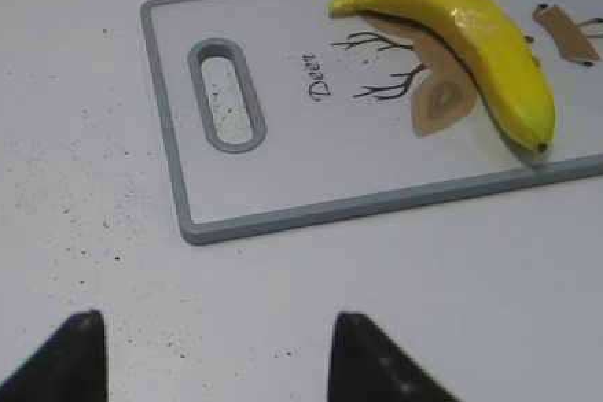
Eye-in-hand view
Is the board near (236,184) leftward or rightward of the gripper?
Answer: From what I can see, right.
What's the along-axis gap between the gripper tips and the board near (236,184)?
Answer: 11.5 inches forward.
